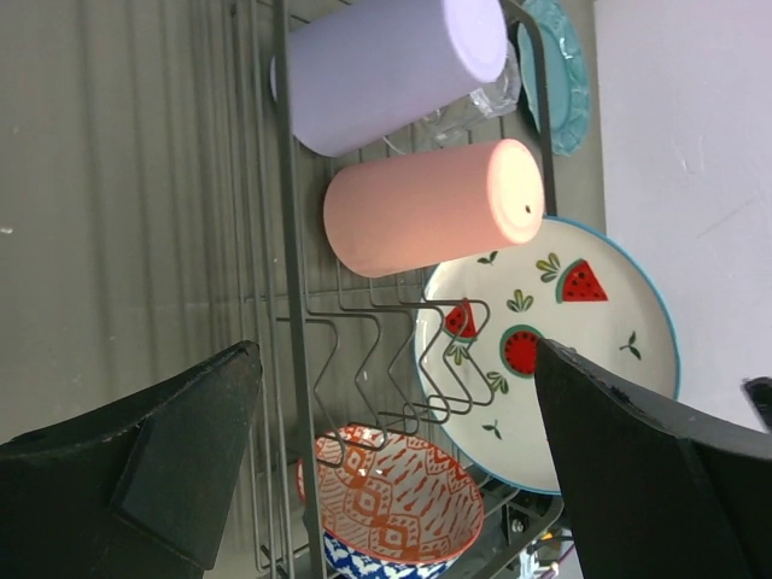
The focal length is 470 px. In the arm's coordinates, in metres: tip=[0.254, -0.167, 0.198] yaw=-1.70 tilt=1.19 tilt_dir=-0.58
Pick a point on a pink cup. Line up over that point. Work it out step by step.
Pink cup: at (408, 211)
Going straight down, the gripper lands at: (169, 349)
Offset right in the image ≈ 0.097 m
Offset up in the image ≈ 0.082 m
Image right, in the arm's axes = (cos(yaw), sin(yaw)) = (cos(-1.70), sin(-1.70)) = (-0.129, -0.992)
Image up, in the arm's axes = (-sin(yaw), cos(yaw)) = (0.992, -0.129)
Move = offset right × image right + offset up × image up = 0.097 × (-0.129, -0.992) + 0.082 × (0.992, -0.129) = (0.069, -0.107) m
New position = tip + move = (0.254, -0.167) + (0.069, -0.107) = (0.323, -0.274) m
Length of the move = √(0.069² + (-0.107)²) = 0.127 m
Lined up before moving (within 0.02 m)? 0.127 ≥ 0.02, so no
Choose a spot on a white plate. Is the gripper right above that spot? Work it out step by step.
White plate: at (567, 286)
Going straight down, the gripper lands at: (169, 349)
Offset right in the image ≈ 0.220 m
Offset up in the image ≈ 0.044 m
Image right, in the arm's axes = (cos(yaw), sin(yaw)) = (cos(-1.70), sin(-1.70)) = (-0.129, -0.992)
Image up, in the arm's axes = (-sin(yaw), cos(yaw)) = (0.992, -0.129)
Move = offset right × image right + offset up × image up = 0.220 × (-0.129, -0.992) + 0.044 × (0.992, -0.129) = (0.015, -0.224) m
New position = tip + move = (0.254, -0.167) + (0.015, -0.224) = (0.269, -0.391) m
Length of the move = √(0.015² + (-0.224)²) = 0.225 m
Lined up (within 0.02 m)? 0.225 ≥ 0.02, so no
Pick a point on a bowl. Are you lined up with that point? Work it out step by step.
Bowl: at (401, 507)
Going straight down, the gripper lands at: (169, 349)
Offset right in the image ≈ 0.143 m
Offset up in the image ≈ -0.110 m
Image right, in the arm's axes = (cos(yaw), sin(yaw)) = (cos(-1.70), sin(-1.70)) = (-0.129, -0.992)
Image up, in the arm's axes = (-sin(yaw), cos(yaw)) = (0.992, -0.129)
Move = offset right × image right + offset up × image up = 0.143 × (-0.129, -0.992) + (-0.110) × (0.992, -0.129) = (-0.128, -0.128) m
New position = tip + move = (0.254, -0.167) + (-0.128, -0.128) = (0.126, -0.295) m
Length of the move = √((-0.128)² + (-0.128)²) = 0.181 m
Lined up (within 0.02 m)? 0.181 ≥ 0.02, so no
